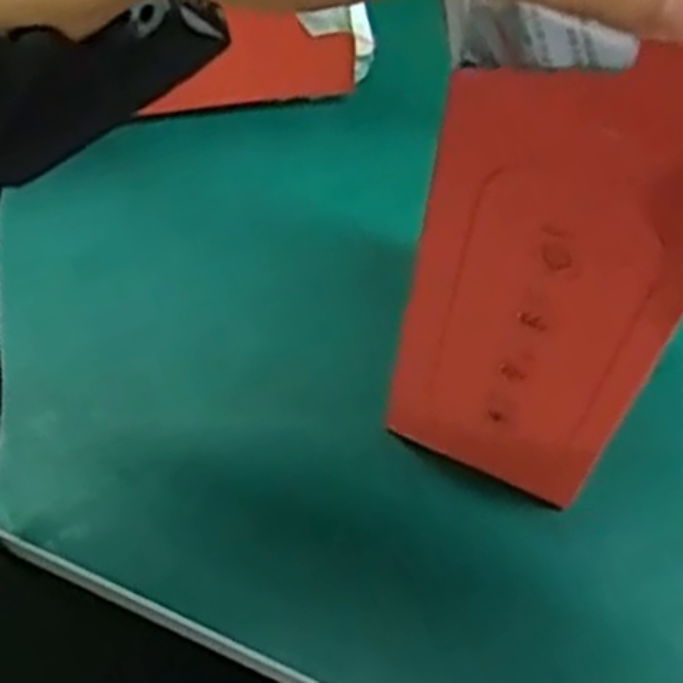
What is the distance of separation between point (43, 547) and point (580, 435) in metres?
0.19

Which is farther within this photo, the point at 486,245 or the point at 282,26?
the point at 282,26

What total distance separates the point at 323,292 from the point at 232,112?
100 millimetres

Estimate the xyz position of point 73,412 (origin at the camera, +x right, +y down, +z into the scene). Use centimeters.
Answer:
(-9.8, 2.6, 41.1)

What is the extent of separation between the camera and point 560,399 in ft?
1.14

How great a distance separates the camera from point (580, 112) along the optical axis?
252mm

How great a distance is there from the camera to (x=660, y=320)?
295mm

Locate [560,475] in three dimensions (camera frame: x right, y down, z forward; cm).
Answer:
(7.5, 4.6, 38.1)

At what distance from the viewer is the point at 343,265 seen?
1.466ft

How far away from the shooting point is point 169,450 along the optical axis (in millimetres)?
408

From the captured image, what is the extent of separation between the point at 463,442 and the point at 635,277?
121 millimetres

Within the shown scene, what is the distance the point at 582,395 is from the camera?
1.115 ft

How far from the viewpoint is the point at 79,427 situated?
0.41 m

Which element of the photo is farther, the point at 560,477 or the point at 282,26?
the point at 282,26

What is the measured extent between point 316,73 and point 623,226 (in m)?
0.23

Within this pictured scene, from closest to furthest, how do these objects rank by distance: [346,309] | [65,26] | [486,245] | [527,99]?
[65,26] < [527,99] < [486,245] < [346,309]

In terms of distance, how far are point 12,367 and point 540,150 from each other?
9.21 inches

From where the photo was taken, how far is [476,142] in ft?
0.90

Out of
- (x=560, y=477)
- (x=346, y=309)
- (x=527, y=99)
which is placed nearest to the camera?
(x=527, y=99)

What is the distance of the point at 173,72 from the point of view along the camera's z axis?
292mm

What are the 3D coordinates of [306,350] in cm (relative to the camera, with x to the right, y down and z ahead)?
(-1.3, 0.4, 42.9)

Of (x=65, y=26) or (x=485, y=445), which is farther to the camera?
(x=485, y=445)

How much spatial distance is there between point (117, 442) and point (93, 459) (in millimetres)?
11
